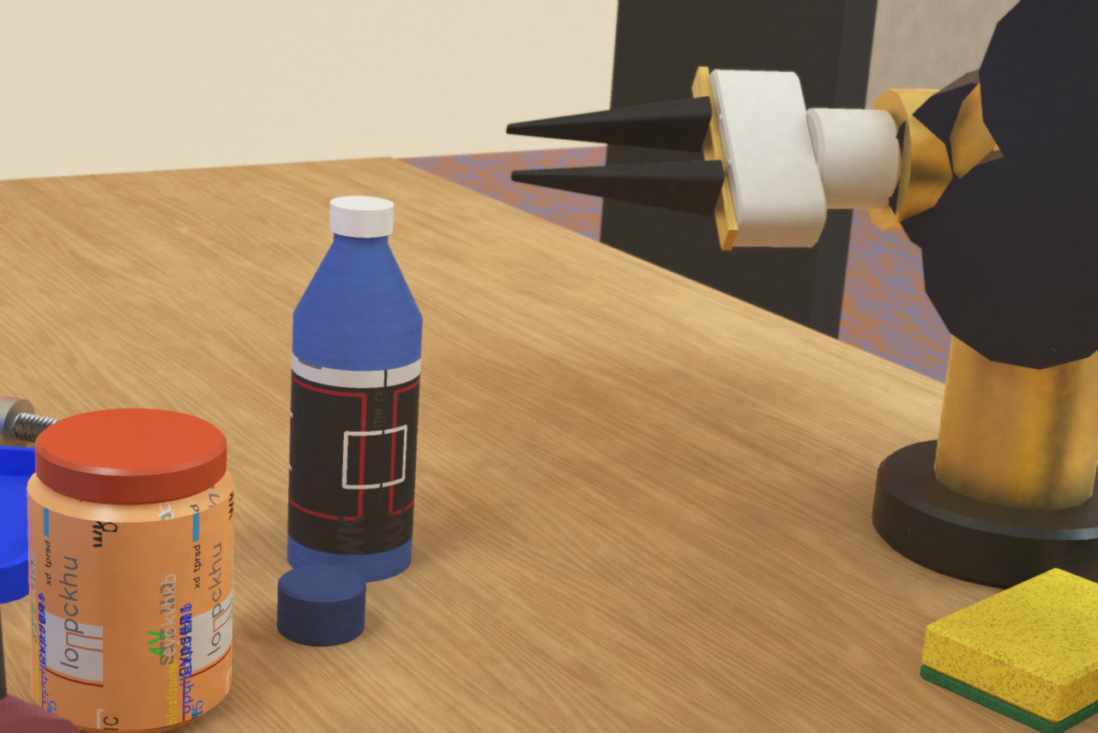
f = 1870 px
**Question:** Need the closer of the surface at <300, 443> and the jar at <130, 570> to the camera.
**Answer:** The jar at <130, 570>

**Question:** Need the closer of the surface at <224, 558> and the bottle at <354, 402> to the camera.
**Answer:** The surface at <224, 558>

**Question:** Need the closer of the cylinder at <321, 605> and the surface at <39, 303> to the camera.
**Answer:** The cylinder at <321, 605>

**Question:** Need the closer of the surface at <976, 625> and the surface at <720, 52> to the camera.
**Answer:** The surface at <976, 625>

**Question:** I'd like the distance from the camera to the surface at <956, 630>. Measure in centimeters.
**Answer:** Approximately 83.9 cm

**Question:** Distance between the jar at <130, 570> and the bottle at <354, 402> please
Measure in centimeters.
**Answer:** Approximately 18.1 cm

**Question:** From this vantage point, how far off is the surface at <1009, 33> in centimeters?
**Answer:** Approximately 89.1 cm

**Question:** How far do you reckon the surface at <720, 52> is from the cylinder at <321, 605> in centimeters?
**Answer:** Approximately 265.3 cm

